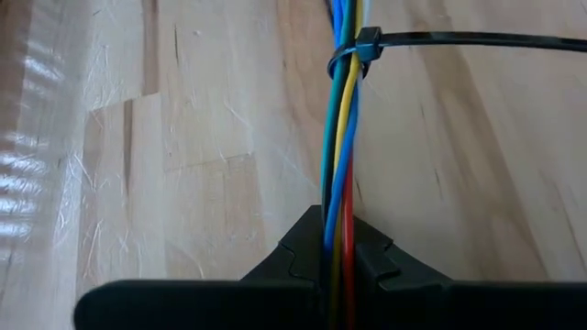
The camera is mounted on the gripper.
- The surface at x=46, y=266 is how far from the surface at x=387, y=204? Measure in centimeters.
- Approx. 15.2 centimeters
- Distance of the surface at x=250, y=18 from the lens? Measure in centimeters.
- Approx. 14.6 centimeters
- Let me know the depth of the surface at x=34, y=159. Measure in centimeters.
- Approx. 15.0 centimeters
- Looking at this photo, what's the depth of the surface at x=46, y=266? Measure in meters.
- Approx. 0.133 meters
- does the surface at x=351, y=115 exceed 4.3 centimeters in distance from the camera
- Yes
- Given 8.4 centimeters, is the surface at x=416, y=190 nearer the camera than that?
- No
